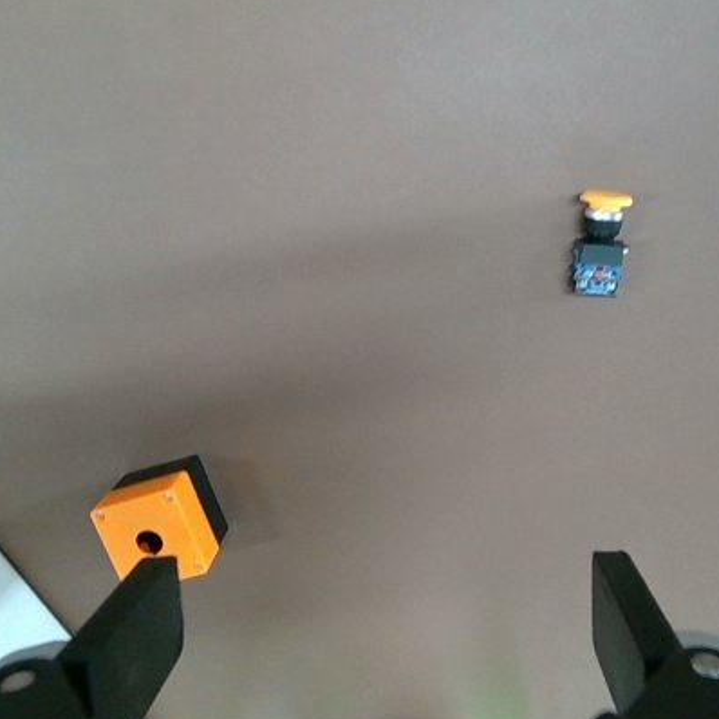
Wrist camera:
Operator: In this picture, the button near x=598, y=244 is left of the gripper or right?
Robot: right
Operator: How far does the hand have to reach forward to get level with the button near x=598, y=244? I need it in metres. Just the number.
Robot: 0.379
Operator: Looking at this wrist-camera photo, should the end effector go up or down to be pointed right at the button near x=598, y=244?
Robot: up
